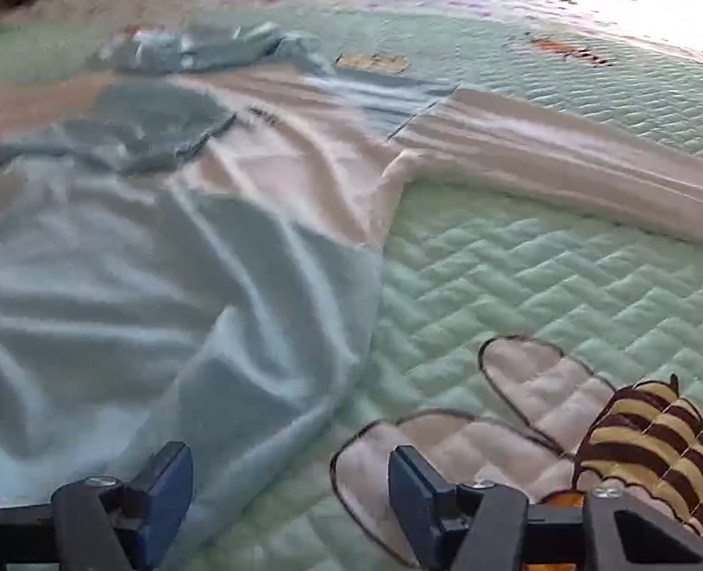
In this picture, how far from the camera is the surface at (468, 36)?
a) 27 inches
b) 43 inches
a

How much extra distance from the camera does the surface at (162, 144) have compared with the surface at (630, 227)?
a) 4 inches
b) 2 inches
b

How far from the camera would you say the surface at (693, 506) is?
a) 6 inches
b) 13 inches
a

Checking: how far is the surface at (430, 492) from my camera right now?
4 inches

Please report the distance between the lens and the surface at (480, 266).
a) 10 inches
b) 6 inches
a

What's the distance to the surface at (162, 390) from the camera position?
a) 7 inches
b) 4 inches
a

